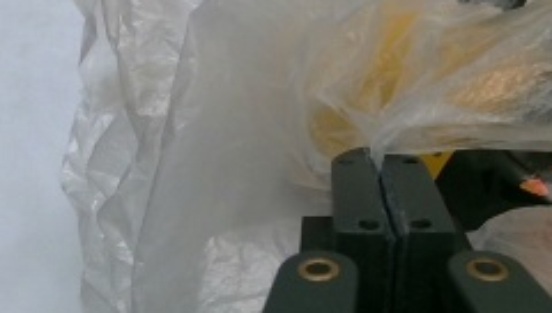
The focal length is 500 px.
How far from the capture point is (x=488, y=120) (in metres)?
0.11

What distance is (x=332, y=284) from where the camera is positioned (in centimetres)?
6.9

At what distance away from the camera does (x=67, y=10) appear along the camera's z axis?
29.9cm

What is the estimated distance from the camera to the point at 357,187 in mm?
92

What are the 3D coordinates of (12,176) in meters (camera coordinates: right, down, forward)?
(-0.113, 0.008, 0.225)

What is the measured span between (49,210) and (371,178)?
0.16 m

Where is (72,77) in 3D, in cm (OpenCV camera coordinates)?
(-10.2, -4.0, 26.3)

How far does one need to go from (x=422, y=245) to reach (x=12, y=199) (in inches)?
7.59

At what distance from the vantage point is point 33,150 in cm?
23.4

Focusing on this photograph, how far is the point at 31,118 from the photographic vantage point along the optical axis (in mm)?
246

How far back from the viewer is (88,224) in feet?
0.64

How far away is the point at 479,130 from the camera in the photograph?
10.8cm

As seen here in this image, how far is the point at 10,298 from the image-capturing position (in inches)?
7.45

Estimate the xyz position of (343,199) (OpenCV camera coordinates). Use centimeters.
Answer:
(1.2, 0.8, 8.8)

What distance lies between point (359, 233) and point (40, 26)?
27.1 cm
